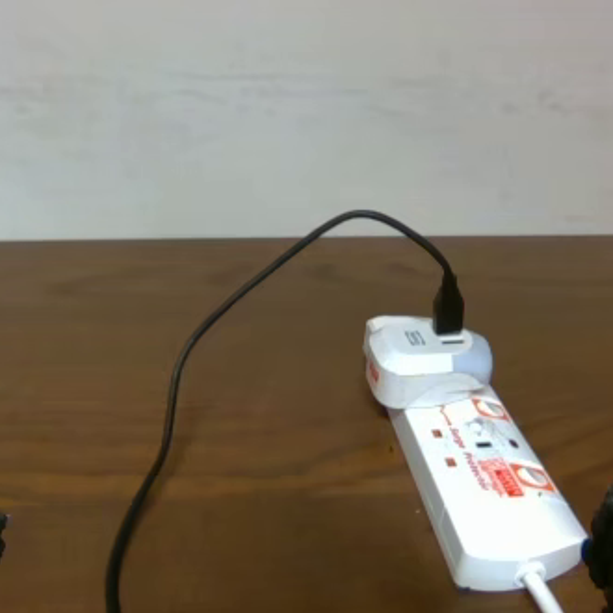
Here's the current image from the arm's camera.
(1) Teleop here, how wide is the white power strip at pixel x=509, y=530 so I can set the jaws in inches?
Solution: 2.4
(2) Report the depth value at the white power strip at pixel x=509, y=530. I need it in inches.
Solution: 10.6
